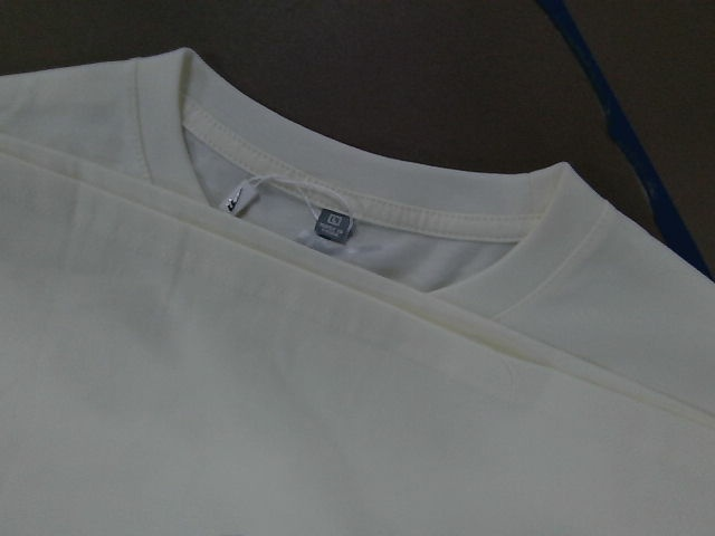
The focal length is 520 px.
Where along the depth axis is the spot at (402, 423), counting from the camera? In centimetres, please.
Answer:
23.1
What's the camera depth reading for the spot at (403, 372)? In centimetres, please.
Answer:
23.2
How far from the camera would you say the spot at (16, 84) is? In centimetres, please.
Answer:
23.1
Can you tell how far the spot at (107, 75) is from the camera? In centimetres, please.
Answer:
22.8
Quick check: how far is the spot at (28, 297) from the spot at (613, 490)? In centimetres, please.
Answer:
27.8
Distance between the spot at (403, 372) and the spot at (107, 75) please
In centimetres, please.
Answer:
18.6
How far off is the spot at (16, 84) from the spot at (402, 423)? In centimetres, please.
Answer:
23.1
